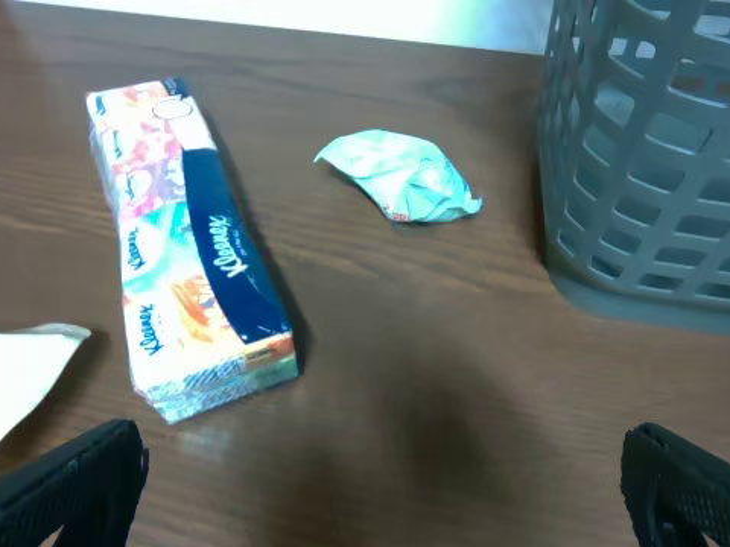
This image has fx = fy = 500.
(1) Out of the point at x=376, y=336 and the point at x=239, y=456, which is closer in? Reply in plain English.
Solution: For the point at x=376, y=336 versus the point at x=239, y=456, closer to the camera is the point at x=239, y=456.
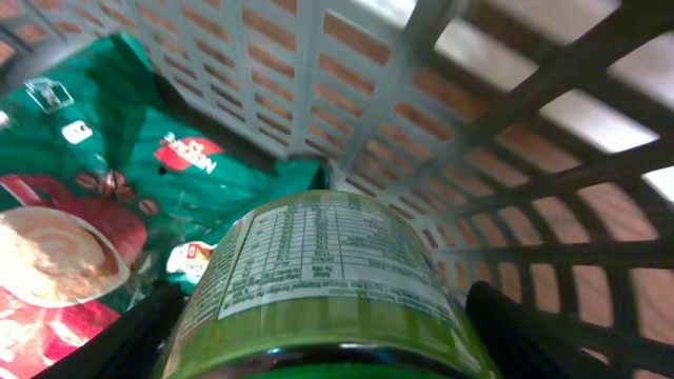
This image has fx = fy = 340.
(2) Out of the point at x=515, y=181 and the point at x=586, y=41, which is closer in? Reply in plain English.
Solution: For the point at x=515, y=181 versus the point at x=586, y=41, closer to the camera is the point at x=586, y=41.
